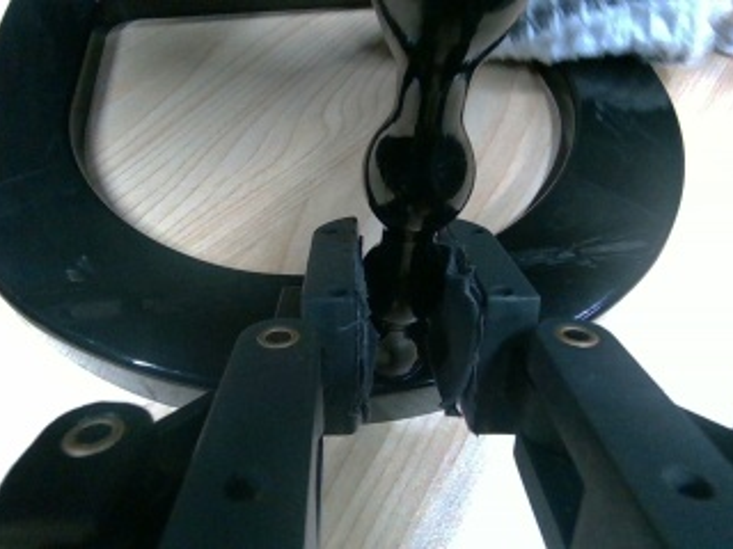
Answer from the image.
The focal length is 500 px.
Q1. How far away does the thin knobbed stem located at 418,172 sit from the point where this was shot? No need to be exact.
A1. 83 millimetres.

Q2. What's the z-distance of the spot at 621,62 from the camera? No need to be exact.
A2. 200 millimetres.

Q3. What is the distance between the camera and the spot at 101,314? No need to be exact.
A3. 129 millimetres.

